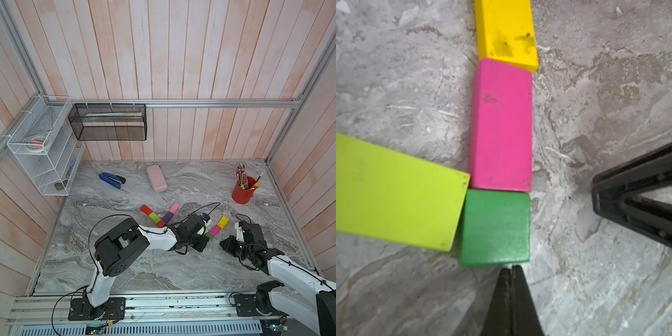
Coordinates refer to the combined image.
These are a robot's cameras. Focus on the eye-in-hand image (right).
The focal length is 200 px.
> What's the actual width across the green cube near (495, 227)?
0.031 m
